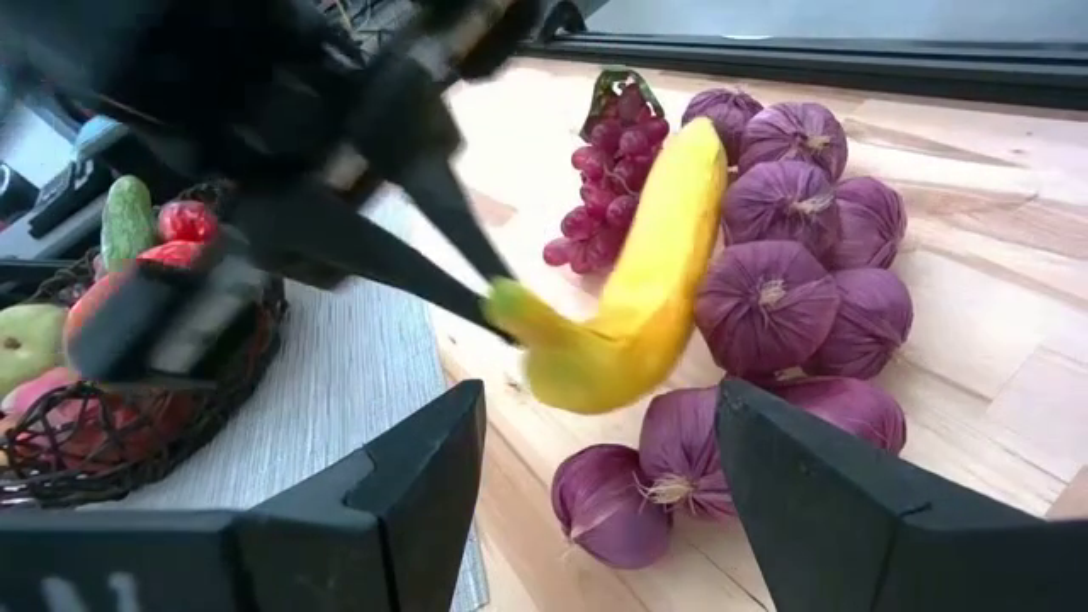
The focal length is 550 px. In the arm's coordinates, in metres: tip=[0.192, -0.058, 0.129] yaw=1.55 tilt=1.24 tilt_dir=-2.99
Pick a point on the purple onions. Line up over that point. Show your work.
Purple onions: pixel (799, 255)
Going straight down, the gripper lands: below the picture
Gap right in the picture: about 0.056 m
Gap up in the picture: about 0.096 m
Picture right, in the arm's axes = (cos(yaw), sin(yaw)) = (cos(1.55), sin(1.55)) = (0.021, 1.000)
Picture up, in the arm's axes = (-sin(yaw), cos(yaw)) = (-1.000, 0.021)
Move = gap right * picture right + gap up * picture up = 0.056 * (0.021, 1.000) + 0.096 * (-1.000, 0.021) = (-0.095, 0.058) m
New position = tip + move = (0.192, -0.058) + (-0.095, 0.058) = (0.097, 0.000) m
Length of the move = sqrt((-0.095)^2 + 0.058^2) = 0.111 m
Lined up before the move (within 0.02 m)? 0.111 >= 0.02, so no
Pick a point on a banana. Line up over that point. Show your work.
Banana: pixel (638, 281)
Going straight down, the gripper lands: below the picture
Gap right in the picture: about -0.001 m
Gap up in the picture: about 0.091 m
Picture right, in the arm's axes = (cos(yaw), sin(yaw)) = (cos(1.55), sin(1.55)) = (0.021, 1.000)
Picture up, in the arm's axes = (-sin(yaw), cos(yaw)) = (-1.000, 0.021)
Move = gap right * picture right + gap up * picture up = -0.001 * (0.021, 1.000) + 0.091 * (-1.000, 0.021) = (-0.091, 0.001) m
New position = tip + move = (0.192, -0.058) + (-0.091, 0.001) = (0.101, -0.057) m
Length of the move = sqrt((-0.091)^2 + 0.001^2) = 0.091 m
Lined up before the move (within 0.02 m)? 0.091 >= 0.02, so no
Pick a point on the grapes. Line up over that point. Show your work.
Grapes: pixel (595, 177)
Going straight down, the gripper lands: below the picture
Gap right in the picture: about -0.024 m
Gap up in the picture: about 0.250 m
Picture right, in the arm's axes = (cos(yaw), sin(yaw)) = (cos(1.55), sin(1.55)) = (0.021, 1.000)
Picture up, in the arm's axes = (-sin(yaw), cos(yaw)) = (-1.000, 0.021)
Move = gap right * picture right + gap up * picture up = -0.024 * (0.021, 1.000) + 0.250 * (-1.000, 0.021) = (-0.251, -0.019) m
New position = tip + move = (0.192, -0.058) + (-0.251, -0.019) = (-0.059, -0.077) m
Length of the move = sqrt((-0.251)^2 + (-0.019)^2) = 0.252 m
Lined up before the move (within 0.02 m)? 0.252 >= 0.02, so no
